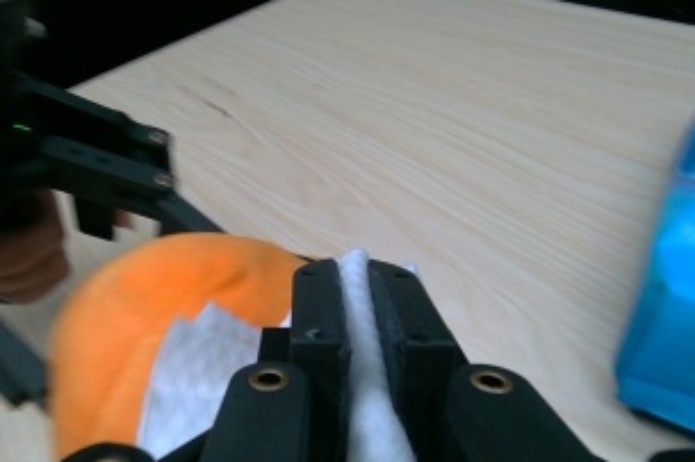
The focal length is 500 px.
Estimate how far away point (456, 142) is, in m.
0.35
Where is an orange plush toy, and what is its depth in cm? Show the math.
Position in the image: (192, 269)
Edge pixels: (50, 411), (256, 242)
Size in the image = sqrt((256 - 50)**2 + (411 - 242)**2) = 266 px
Actual size ~ 7.4 cm
Distance = focal length * actual size / size in the image = 500 * 7.4 / 266 = 13.9 cm
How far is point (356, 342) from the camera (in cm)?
9.3
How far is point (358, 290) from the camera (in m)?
0.11
